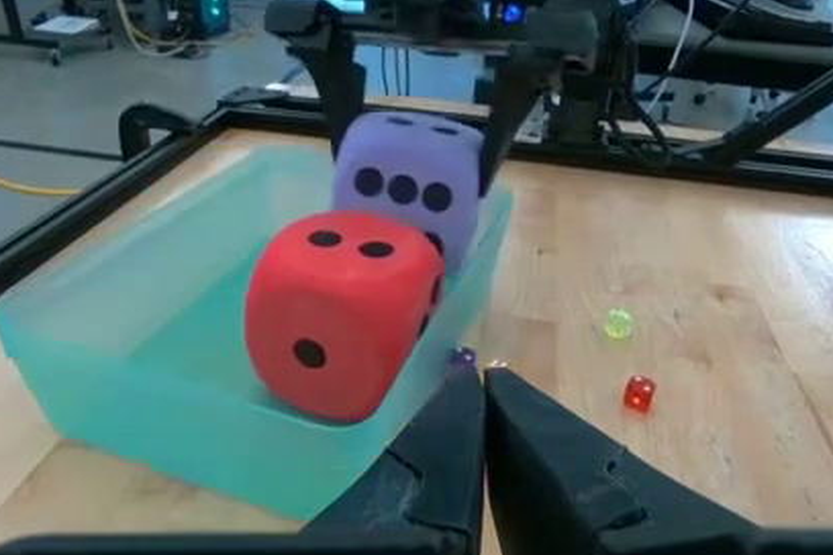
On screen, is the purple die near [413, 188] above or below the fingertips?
The purple die near [413, 188] appears above the fingertips in the camera image.
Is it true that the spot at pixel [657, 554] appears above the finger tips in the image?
No.
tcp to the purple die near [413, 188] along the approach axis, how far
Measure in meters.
Close to 0.249 meters.
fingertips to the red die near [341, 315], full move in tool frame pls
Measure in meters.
Move 0.045 meters left, 0.063 meters down and 0.177 meters forward.
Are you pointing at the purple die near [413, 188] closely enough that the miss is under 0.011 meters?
No.
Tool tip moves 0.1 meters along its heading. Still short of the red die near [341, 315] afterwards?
Yes.
